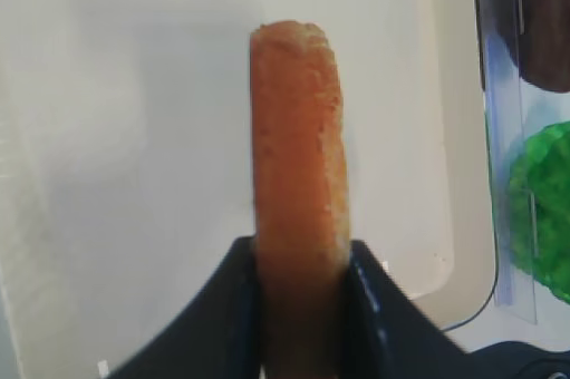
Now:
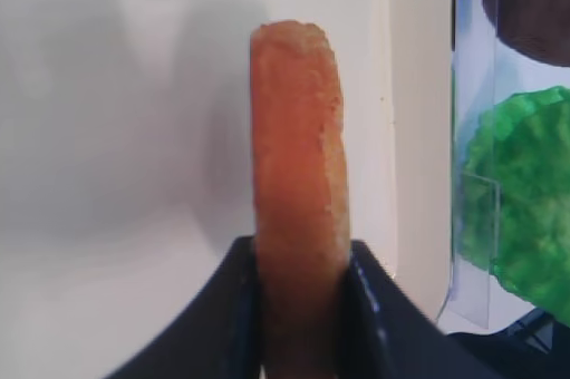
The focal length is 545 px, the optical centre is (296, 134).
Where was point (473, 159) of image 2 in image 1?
[517, 178]
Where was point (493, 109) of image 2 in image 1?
[531, 138]
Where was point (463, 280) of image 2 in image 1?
[517, 286]
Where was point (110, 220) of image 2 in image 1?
[239, 189]
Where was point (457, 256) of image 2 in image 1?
[511, 265]
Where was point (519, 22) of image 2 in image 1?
[532, 64]
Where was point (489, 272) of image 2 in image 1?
[534, 272]
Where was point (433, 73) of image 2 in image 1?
[469, 103]
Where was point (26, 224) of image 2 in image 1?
[190, 184]
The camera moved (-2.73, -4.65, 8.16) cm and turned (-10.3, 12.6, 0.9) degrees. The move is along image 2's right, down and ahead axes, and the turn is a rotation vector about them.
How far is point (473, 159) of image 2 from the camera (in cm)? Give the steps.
Same point in image 1: (517, 178)
Lens distortion: small
With the camera's turn undone = (517, 178) rotated by (10.3, -12.6, -0.9) degrees = (387, 77)
Parallax in x = 387 - 473 = -86 px
Pixels from centre = 387 - 296 = 91 px
Depth = (focal length * move right - pixels from centre * move ahead) / parallax = (545 * (-2.73) - 91 * 8.16) / (-86) = (-1487.85 - 742.56) / (-86) = -2230.41 / (-86) = 25.9 cm
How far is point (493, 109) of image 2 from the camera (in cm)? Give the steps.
Same point in image 1: (531, 138)
Lens distortion: small
With the camera's turn undone = (531, 138) rotated by (10.3, -12.6, -0.9) degrees = (401, 39)
Parallax in x = 401 - 493 = -92 px
Pixels from centre = 401 - 296 = 105 px
Depth = (focal length * move right - pixels from centre * move ahead) / parallax = (545 * (-2.73) - 105 * 8.16) / (-92) = (-1487.85 - 856.8) / (-92) = -2344.65 / (-92) = 25.5 cm
